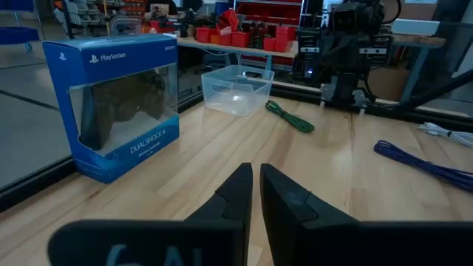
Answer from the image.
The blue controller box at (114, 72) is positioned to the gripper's left.
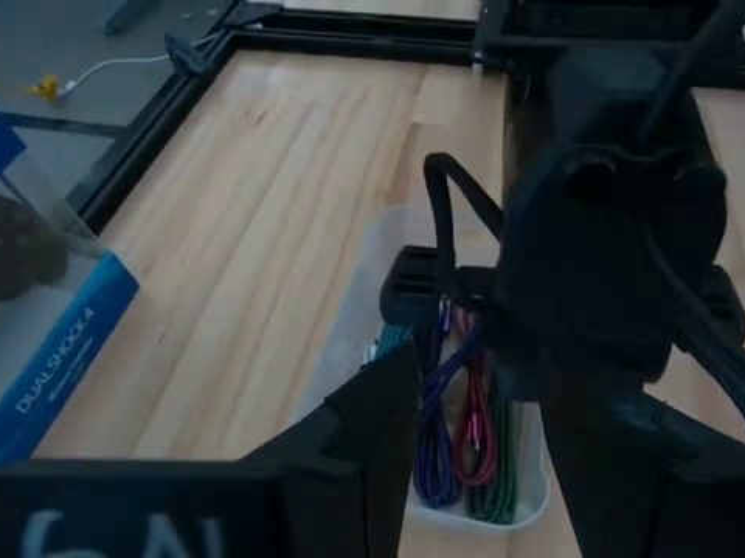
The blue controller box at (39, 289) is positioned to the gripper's left.
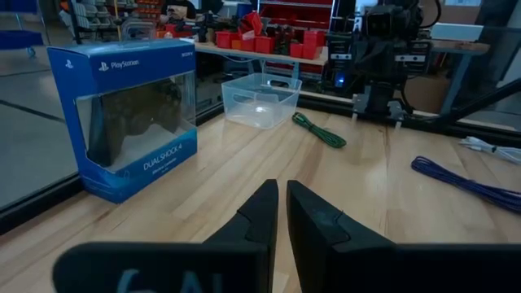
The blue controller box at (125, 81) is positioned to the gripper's left.
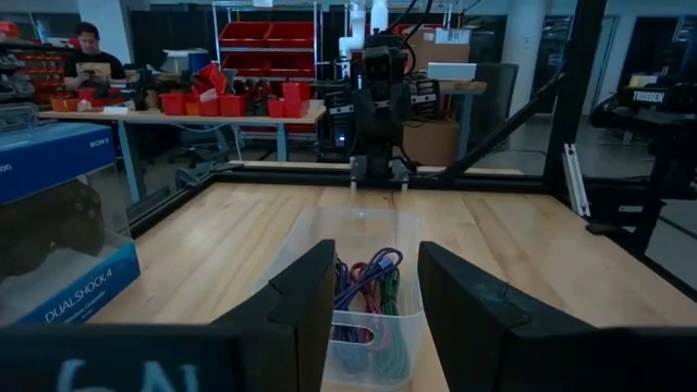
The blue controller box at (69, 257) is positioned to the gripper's left.
